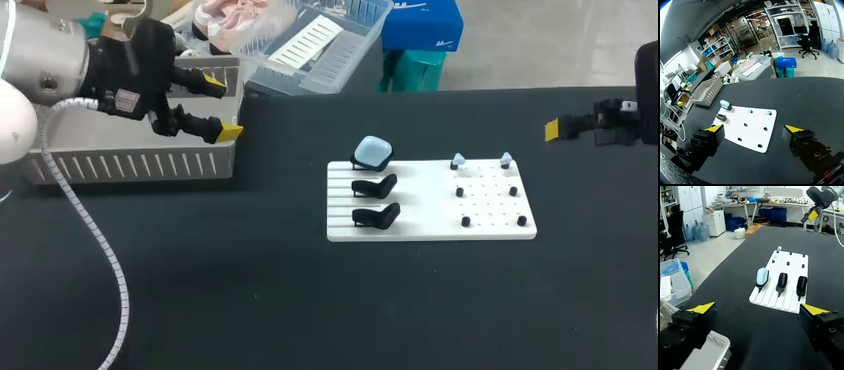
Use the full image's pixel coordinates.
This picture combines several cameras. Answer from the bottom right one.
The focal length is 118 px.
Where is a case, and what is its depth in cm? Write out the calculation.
Position in the image: (762, 276)
Edges: (761, 288), (763, 267)
Size in pixels = √((763 − 761)² + (288 − 267)²) = 21 px
Physical size ≈ 6.3 cm
Distance from the camera = focal length × physical size / size in pixels = 118 × 6.3 / 21 = 35.4 cm
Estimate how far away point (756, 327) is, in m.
0.26
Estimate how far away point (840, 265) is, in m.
0.44
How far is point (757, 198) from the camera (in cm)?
255.7
